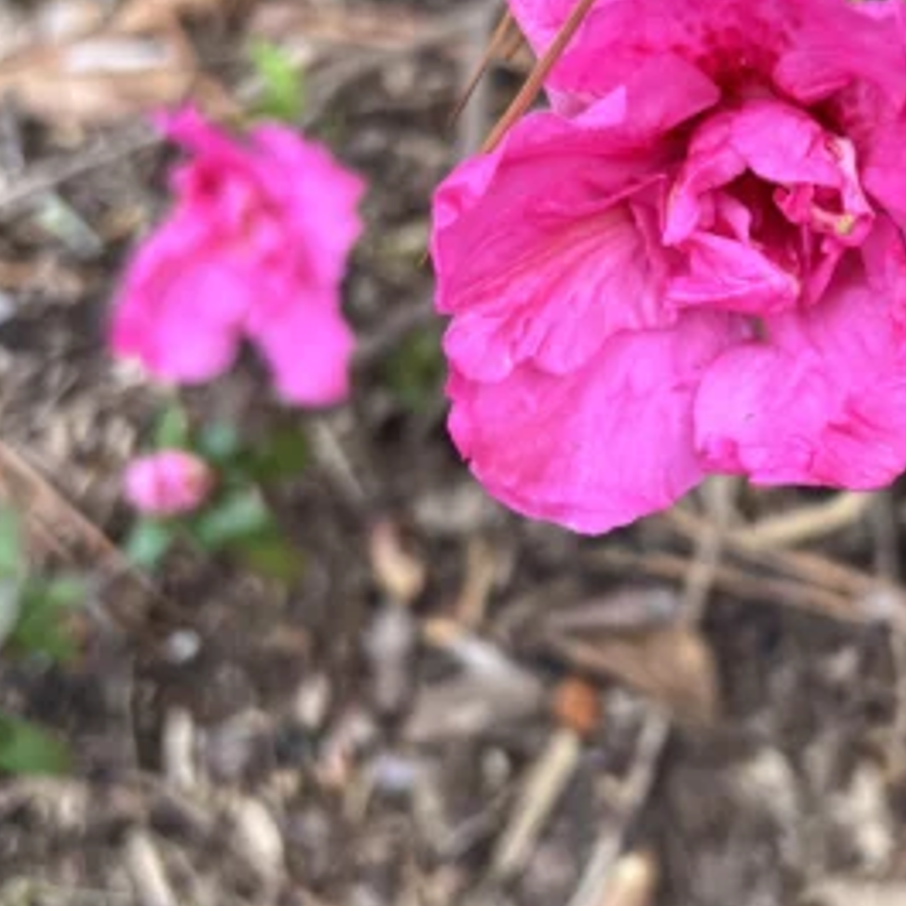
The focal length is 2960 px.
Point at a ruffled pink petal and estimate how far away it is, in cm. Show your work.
Position in the image: (593, 425)
Endpoints: (473, 473), (747, 326)
Size in pixels = √((747 − 473)² + (473 − 326)²) = 311 px
True size ≈ 3.3 cm
Depth = focal length × true size ÷ size in pixels = 2960 × 3.3 ÷ 311 = 31.4 cm
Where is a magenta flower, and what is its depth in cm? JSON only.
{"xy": [695, 241], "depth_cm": 30.4}
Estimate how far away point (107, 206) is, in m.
0.556
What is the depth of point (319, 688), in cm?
50.5
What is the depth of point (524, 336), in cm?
30.9
